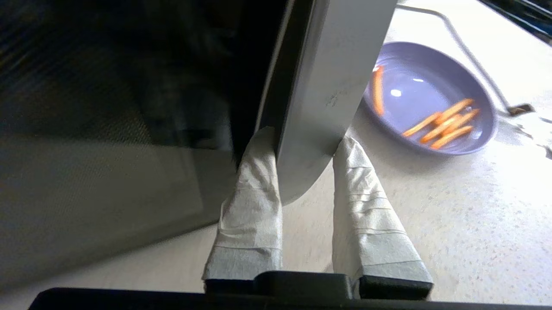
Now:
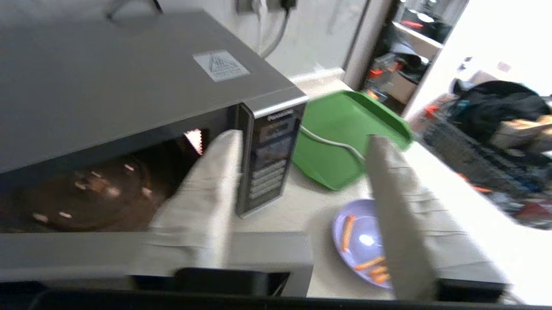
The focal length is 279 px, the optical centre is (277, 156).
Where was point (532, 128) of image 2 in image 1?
out of view
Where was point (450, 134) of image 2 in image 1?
out of view
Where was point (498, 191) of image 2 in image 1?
hidden
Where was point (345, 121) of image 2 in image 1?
out of view
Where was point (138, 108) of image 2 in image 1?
out of view
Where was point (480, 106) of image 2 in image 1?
out of view
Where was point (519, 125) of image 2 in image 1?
out of view
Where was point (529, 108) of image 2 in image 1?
out of view
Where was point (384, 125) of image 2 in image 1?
out of view
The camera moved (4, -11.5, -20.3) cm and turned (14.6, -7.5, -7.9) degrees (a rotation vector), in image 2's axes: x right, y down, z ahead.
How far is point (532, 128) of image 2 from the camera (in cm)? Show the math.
Same point in image 1: out of view, so can't triangulate
Depth by eye ≈ 90.2 cm
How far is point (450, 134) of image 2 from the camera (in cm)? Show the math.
Same point in image 1: out of view, so can't triangulate
Depth by eye ≈ 103.6 cm
